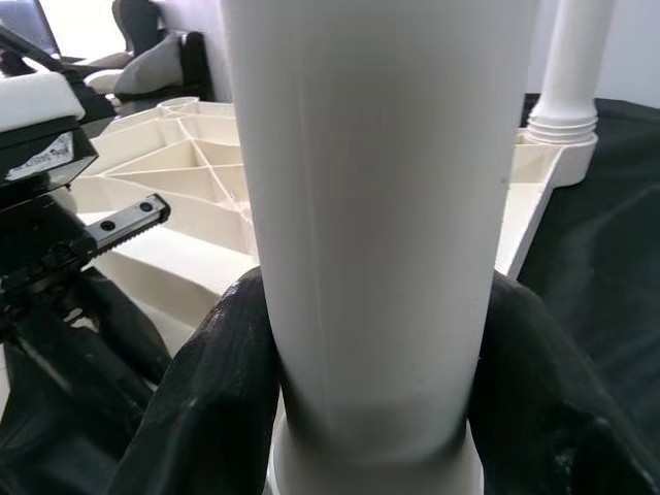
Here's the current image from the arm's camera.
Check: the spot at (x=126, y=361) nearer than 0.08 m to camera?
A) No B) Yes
A

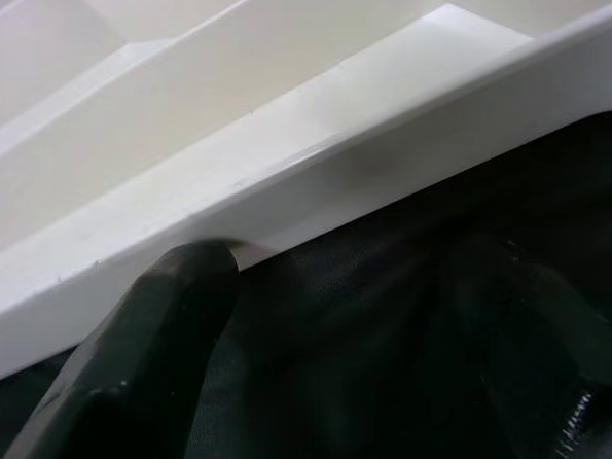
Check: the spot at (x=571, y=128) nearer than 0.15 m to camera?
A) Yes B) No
A

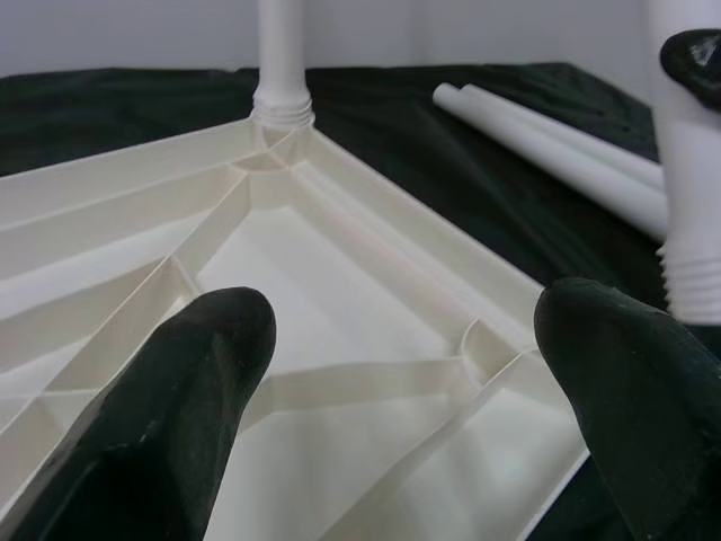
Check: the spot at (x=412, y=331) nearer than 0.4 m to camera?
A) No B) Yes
B

